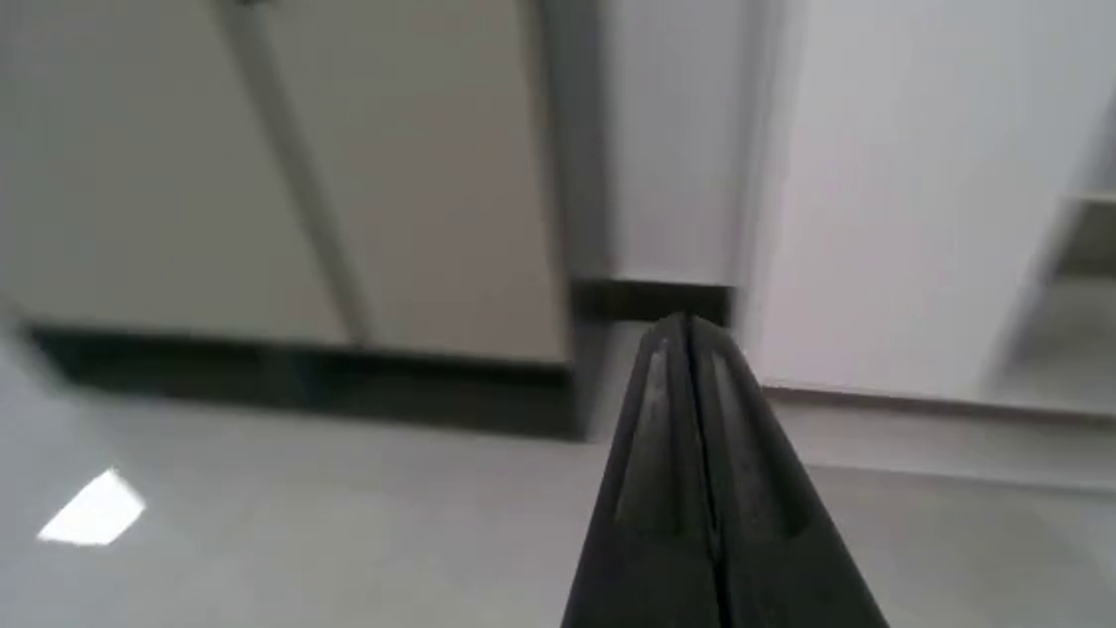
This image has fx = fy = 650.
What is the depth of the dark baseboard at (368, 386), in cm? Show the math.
True size ≈ 54.1 cm
Endpoints: (52, 362), (576, 403)
Apparent size = √((576 - 52)² + (403 - 362)²) = 526 px
Depth = focal length × true size / apparent size = 650 × 54.1 / 526 = 66.9 cm
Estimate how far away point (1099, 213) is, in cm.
58.5
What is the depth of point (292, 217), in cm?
47.9
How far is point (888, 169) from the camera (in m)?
0.38
